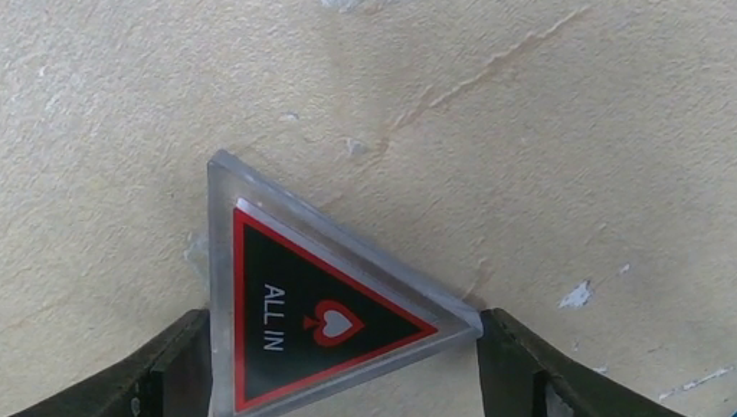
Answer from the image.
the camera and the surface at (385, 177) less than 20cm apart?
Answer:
yep
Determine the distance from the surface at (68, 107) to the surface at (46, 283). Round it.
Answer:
~0.04m
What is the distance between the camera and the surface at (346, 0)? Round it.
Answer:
Its depth is about 0.13m.
